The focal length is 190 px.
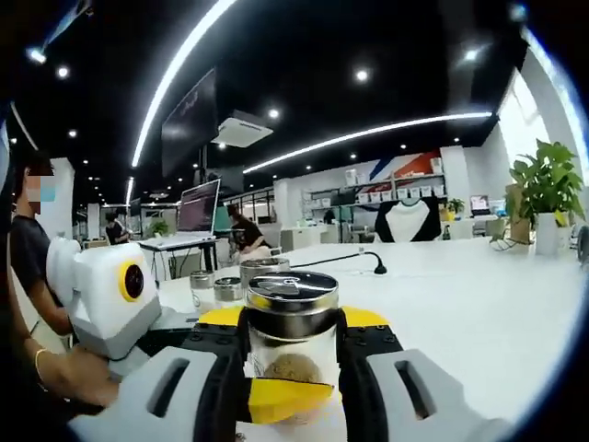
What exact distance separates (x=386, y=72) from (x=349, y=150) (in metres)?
3.215

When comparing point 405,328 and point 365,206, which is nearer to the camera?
point 405,328

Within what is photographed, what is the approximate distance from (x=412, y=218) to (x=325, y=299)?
1.167 m

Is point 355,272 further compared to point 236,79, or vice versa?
point 236,79

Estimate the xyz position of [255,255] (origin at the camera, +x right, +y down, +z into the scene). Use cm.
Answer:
(-41.4, 38.9, 213.3)

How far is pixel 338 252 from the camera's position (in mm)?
890

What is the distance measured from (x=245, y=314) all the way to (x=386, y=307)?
0.290m

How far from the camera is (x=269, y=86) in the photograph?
2.423m

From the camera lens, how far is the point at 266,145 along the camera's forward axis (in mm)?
4506

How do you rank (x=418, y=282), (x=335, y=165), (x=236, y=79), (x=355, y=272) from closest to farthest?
(x=418, y=282)
(x=355, y=272)
(x=236, y=79)
(x=335, y=165)

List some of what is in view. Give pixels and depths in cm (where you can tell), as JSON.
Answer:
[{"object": "potted plant", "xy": [549, 189]}, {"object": "broad white table", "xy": [479, 296]}, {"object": "seasoning bottle", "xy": [293, 336], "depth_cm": 8.6}]

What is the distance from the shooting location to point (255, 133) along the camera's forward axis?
3179 mm

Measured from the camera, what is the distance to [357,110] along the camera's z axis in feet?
10.206

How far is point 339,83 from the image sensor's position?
2385mm

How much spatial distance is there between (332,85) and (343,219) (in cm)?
257.8

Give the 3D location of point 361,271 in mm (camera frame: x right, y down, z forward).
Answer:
(204, 149, 536)

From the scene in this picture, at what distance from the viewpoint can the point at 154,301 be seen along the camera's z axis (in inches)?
4.38

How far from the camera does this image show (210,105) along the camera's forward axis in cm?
60.9
